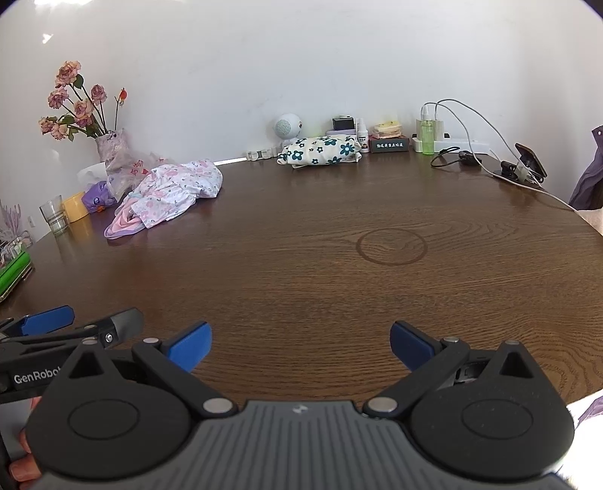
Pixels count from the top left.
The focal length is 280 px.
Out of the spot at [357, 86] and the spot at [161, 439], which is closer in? The spot at [161, 439].
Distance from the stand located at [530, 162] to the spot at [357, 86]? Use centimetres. 50.9 centimetres.
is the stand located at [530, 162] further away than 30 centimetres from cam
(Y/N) Y.
